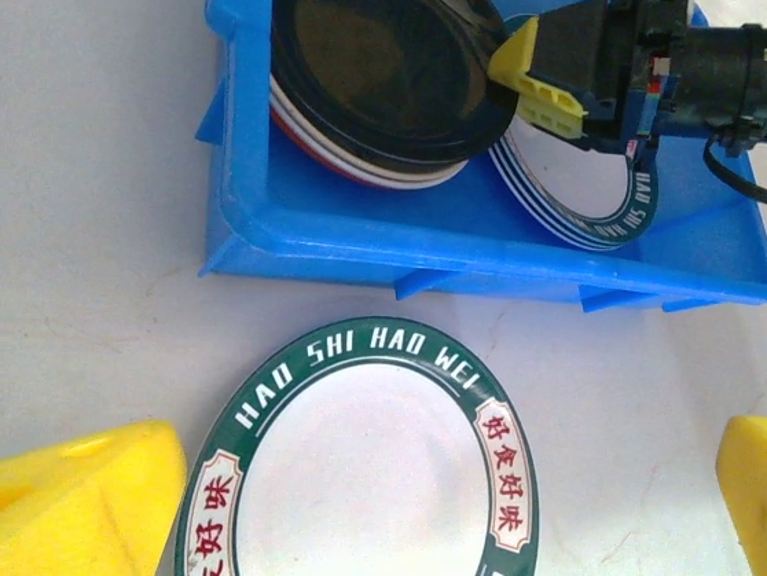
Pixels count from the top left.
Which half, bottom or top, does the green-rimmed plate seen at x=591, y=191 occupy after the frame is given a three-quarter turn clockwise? top
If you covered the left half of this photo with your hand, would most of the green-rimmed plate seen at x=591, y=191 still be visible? yes
